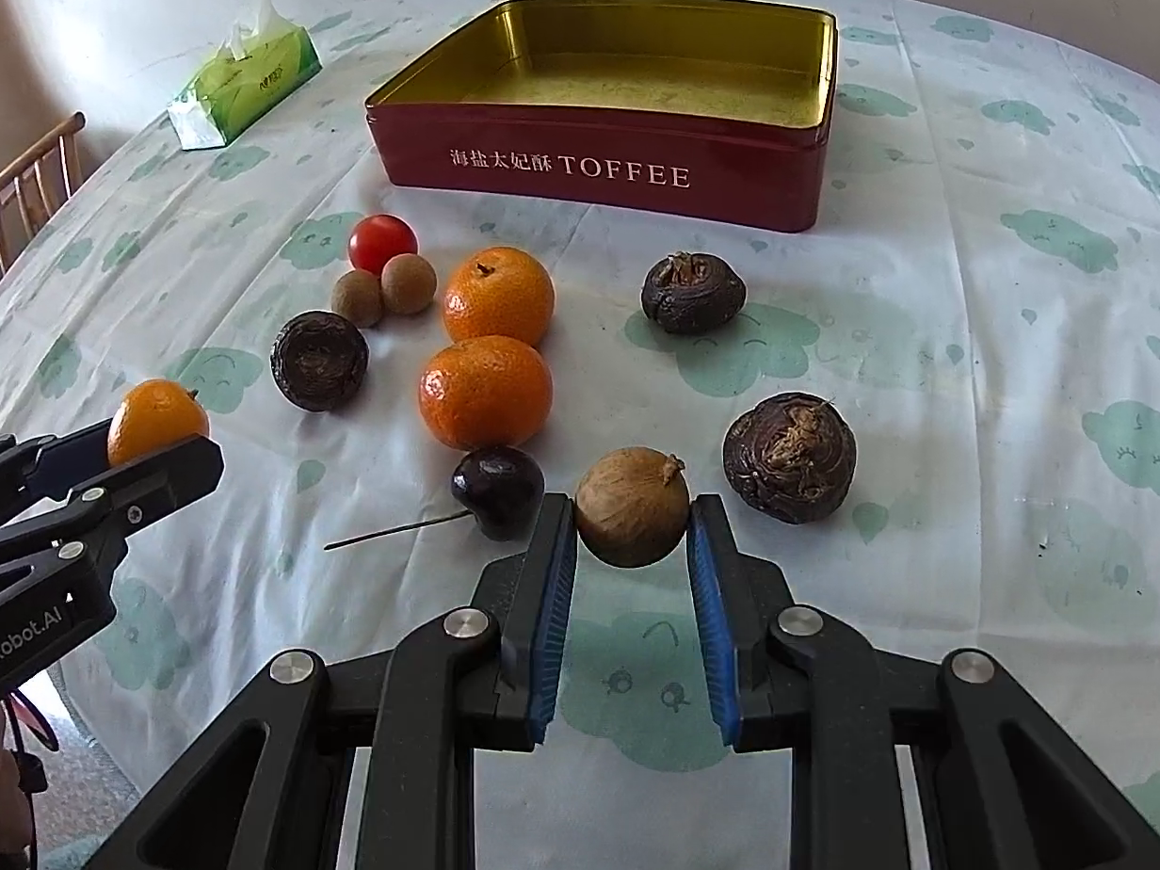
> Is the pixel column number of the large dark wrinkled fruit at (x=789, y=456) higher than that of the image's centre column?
Yes
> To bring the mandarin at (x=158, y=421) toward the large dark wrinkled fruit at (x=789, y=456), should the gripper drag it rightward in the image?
Yes
